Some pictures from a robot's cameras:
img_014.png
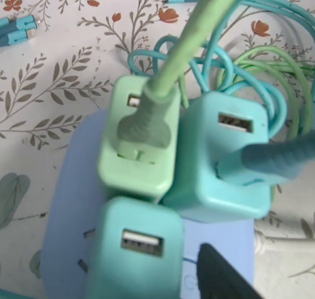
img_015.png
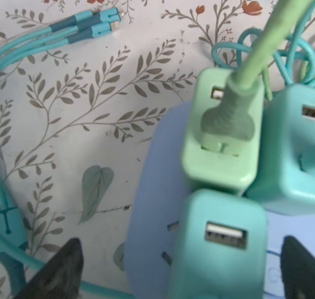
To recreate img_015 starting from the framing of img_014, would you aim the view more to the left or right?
left
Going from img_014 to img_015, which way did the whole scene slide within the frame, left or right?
right
